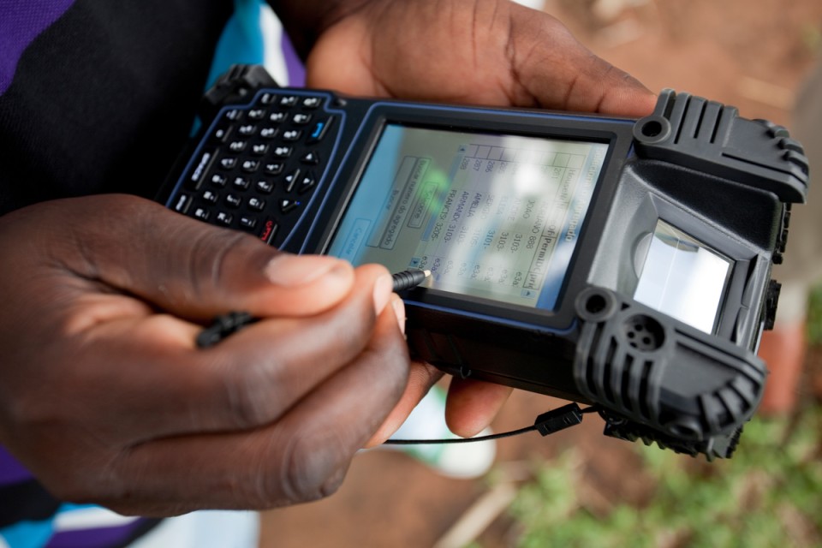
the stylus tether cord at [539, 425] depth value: 0.348 metres
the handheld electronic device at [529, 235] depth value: 0.344 metres
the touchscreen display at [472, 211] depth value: 0.357 metres
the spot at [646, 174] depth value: 0.339 metres
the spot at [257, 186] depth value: 0.387 metres
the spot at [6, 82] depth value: 0.351 metres
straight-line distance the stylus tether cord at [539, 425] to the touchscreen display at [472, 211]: 0.070 metres
